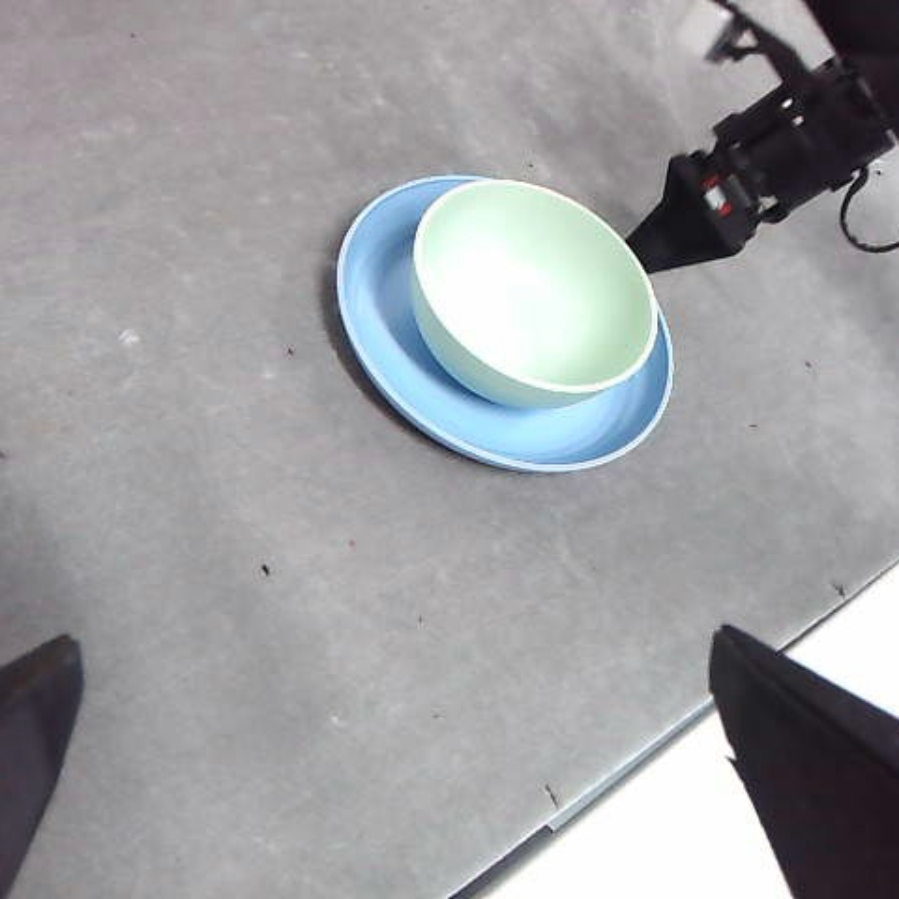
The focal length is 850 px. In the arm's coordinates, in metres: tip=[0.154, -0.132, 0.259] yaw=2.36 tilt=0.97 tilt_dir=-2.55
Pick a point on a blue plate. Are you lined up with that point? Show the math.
Blue plate: pixel (583, 435)
Going straight down, the gripper lands at: (229, 882)
Error right in the image ≈ 0.168 m
Error up in the image ≈ 0.221 m
Image right, in the arm's axes = (cos(yaw), sin(yaw)) = (cos(2.36), sin(2.36)) = (-0.710, 0.704)
Image up, in the arm's axes = (-sin(yaw), cos(yaw)) = (-0.704, -0.710)
Move = error right × image right + error up × image up = 0.168 × (-0.710, 0.704) + 0.221 × (-0.704, -0.710) = (-0.275, -0.039) m
New position = tip + move = (0.154, -0.132) + (-0.275, -0.039) = (-0.121, -0.171) m
Distance to move = √((-0.275)² + (-0.039)²) = 0.278 m
Lined up (within 0.02 m)? 0.278 ≥ 0.02, so no
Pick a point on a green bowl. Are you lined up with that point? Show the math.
Green bowl: pixel (532, 298)
Going straight down, the gripper lands at: (229, 882)
Error right in the image ≈ 0.148 m
Error up in the image ≈ 0.320 m
Image right, in the arm's axes = (cos(yaw), sin(yaw)) = (cos(2.36), sin(2.36)) = (-0.710, 0.704)
Image up, in the arm's axes = (-sin(yaw), cos(yaw)) = (-0.704, -0.710)
Move = error right × image right + error up × image up = 0.148 × (-0.710, 0.704) + 0.320 × (-0.704, -0.710) = (-0.330, -0.123) m
New position = tip + move = (0.154, -0.132) + (-0.330, -0.123) = (-0.176, -0.255) m
Distance to move = √((-0.330)² + (-0.123)²) = 0.352 m
Lined up (within 0.02 m)? 0.352 ≥ 0.02, so no
